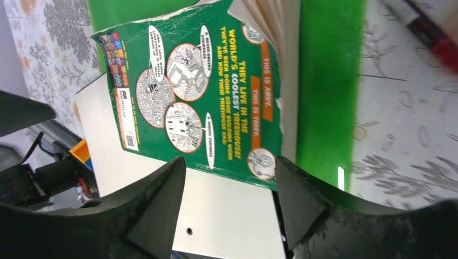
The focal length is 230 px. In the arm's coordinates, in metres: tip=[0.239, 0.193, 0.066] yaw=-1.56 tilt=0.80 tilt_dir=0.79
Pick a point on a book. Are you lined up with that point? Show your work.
Book: at (201, 60)
Going straight down, the gripper lands at: (250, 148)
Gap right in the image ≈ -0.044 m
Gap up in the image ≈ 0.059 m
Image right, in the arm's axes = (cos(yaw), sin(yaw)) = (cos(-1.56), sin(-1.56)) = (0.011, -1.000)
Image up, in the arm's axes = (-sin(yaw), cos(yaw)) = (1.000, 0.011)
Move = gap right × image right + gap up × image up = -0.044 × (0.011, -1.000) + 0.059 × (1.000, 0.011) = (0.059, 0.045) m
Goal = tip + move = (0.239, 0.193) + (0.059, 0.045) = (0.298, 0.238) m
Length of the move = √(0.059² + 0.045²) = 0.074 m
Lined up (within 0.02 m)? 0.074 ≥ 0.02, so no
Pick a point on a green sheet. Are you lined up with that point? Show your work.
Green sheet: at (331, 18)
Going straight down, the gripper lands at: (250, 148)
Gap right in the image ≈ 0.036 m
Gap up in the image ≈ 0.086 m
Image right, in the arm's axes = (cos(yaw), sin(yaw)) = (cos(-1.56), sin(-1.56)) = (0.011, -1.000)
Image up, in the arm's axes = (-sin(yaw), cos(yaw)) = (1.000, 0.011)
Move = gap right × image right + gap up × image up = 0.036 × (0.011, -1.000) + 0.086 × (1.000, 0.011) = (0.086, -0.035) m
Goal = tip + move = (0.239, 0.193) + (0.086, -0.035) = (0.325, 0.158) m
Length of the move = √(0.086² + (-0.035)²) = 0.093 m
Lined up (within 0.02 m)? 0.093 ≥ 0.02, so no
